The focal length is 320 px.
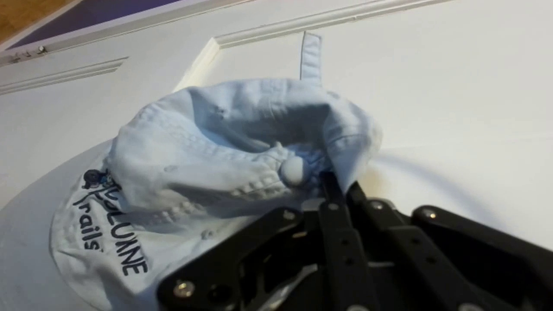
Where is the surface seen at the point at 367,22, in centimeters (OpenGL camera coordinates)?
(12.2, 18.6, -43.8)

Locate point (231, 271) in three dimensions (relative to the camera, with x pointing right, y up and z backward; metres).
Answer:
(-0.014, -0.033, -0.091)

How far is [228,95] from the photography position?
0.190 meters

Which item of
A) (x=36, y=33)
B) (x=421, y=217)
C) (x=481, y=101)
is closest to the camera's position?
(x=421, y=217)

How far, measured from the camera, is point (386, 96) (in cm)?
30.6

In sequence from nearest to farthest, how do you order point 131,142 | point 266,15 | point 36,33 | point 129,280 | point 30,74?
point 129,280
point 131,142
point 266,15
point 30,74
point 36,33

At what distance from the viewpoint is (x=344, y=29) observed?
446 mm

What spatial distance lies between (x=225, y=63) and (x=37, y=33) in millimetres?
866

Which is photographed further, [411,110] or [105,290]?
[411,110]

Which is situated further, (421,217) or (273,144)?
(273,144)

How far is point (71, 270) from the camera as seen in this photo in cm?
16.5

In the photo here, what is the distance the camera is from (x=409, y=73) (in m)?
0.325

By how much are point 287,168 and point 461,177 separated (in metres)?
0.136

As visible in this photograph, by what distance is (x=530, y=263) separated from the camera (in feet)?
0.305

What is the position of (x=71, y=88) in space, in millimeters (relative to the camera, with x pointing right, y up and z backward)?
(-383, 127, -585)

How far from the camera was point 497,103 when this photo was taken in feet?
0.854

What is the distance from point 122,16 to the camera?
80.0 centimetres

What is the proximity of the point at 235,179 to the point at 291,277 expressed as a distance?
6.0 cm

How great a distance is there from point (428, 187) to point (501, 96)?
118mm

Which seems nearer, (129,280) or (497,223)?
(129,280)

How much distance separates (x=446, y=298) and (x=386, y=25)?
0.414 meters

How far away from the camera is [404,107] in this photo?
0.287 m

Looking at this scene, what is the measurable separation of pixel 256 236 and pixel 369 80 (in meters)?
0.272
